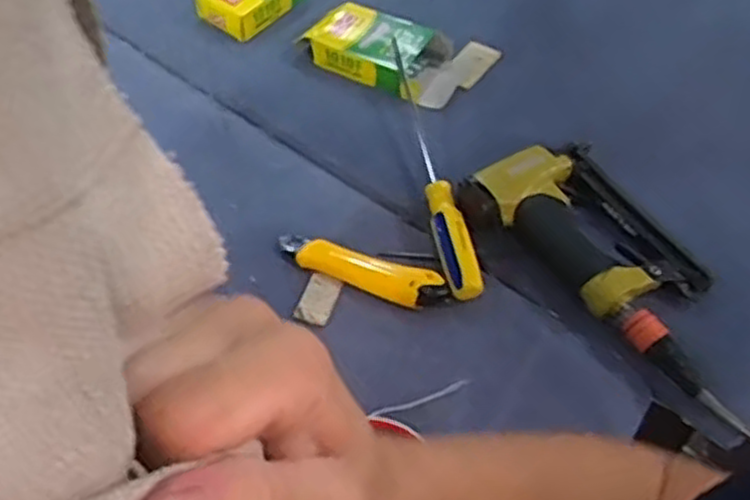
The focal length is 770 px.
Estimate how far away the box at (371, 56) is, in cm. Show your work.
Edges: (310, 26), (477, 82)
True size across the line of sight: about 18.8 cm
Size in pixels = sqrt((477 - 310)^2 + (82 - 26)^2) = 176 px
Depth = focal length * true size / size in pixels = 770 * 18.8 / 176 = 82.2 cm
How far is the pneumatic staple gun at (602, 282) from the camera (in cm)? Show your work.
Edges: (454, 192), (701, 381)
True size across the line of sight: about 26.5 cm
Size in pixels = sqrt((701 - 454)^2 + (381 - 192)^2) = 311 px
Depth = focal length * true size / size in pixels = 770 * 26.5 / 311 = 65.6 cm
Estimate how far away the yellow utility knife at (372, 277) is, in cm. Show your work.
Edges: (278, 244), (446, 291)
True size across the line of sight: about 15.4 cm
Size in pixels = sqrt((446 - 278)^2 + (291 - 244)^2) = 174 px
Depth = focal length * true size / size in pixels = 770 * 15.4 / 174 = 68.1 cm
